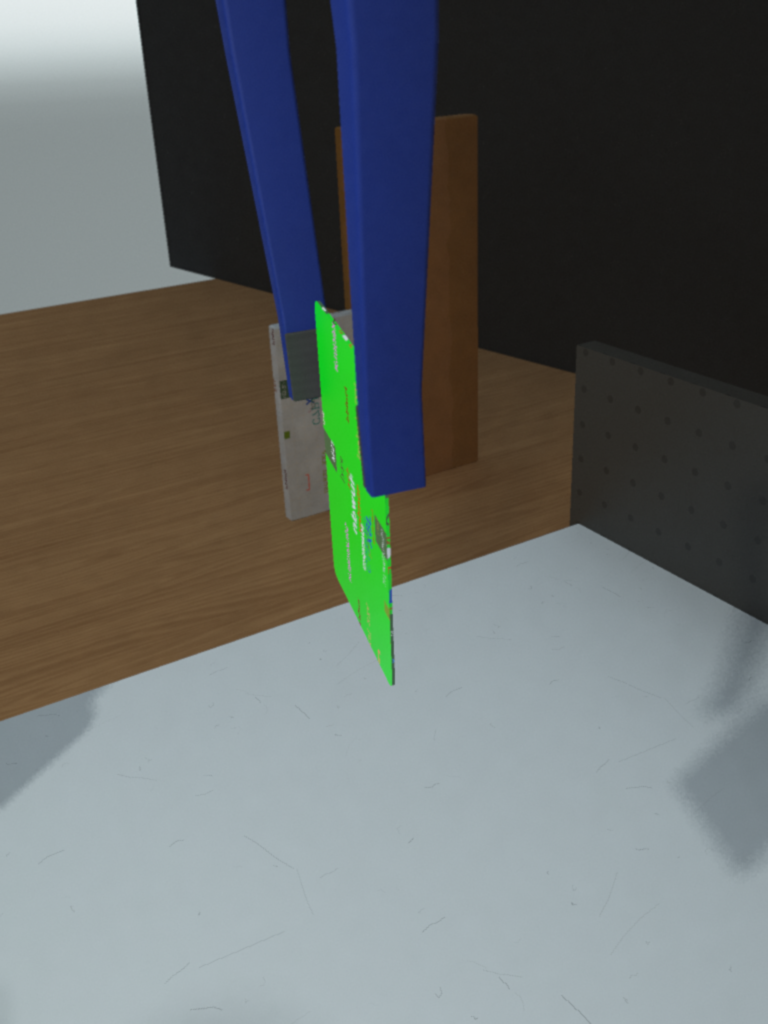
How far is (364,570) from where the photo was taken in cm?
26.7

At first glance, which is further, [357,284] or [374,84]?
[357,284]

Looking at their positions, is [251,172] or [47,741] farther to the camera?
[47,741]

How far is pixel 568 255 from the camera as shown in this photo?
10.913 feet

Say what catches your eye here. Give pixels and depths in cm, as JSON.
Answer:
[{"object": "card", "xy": [352, 501], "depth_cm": 26.4}]

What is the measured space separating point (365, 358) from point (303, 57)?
13.709 ft

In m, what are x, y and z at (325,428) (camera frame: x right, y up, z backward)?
(-0.016, 0.022, -0.278)

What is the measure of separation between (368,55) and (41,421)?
3.28 m

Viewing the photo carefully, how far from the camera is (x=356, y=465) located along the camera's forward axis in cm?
25.2

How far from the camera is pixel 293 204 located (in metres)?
0.27

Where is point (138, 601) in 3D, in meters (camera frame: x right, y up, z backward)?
(-0.524, -0.191, -2.206)

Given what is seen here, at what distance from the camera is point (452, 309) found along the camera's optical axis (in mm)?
2593

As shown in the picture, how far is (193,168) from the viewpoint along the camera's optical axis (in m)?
4.82

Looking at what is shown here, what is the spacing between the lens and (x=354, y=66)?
6.57 inches

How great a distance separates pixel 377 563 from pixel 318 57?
4.08 m

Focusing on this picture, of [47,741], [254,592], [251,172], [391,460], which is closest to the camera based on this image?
[391,460]

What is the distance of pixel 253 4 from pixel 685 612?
2.055ft

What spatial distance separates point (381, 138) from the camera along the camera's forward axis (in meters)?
0.17
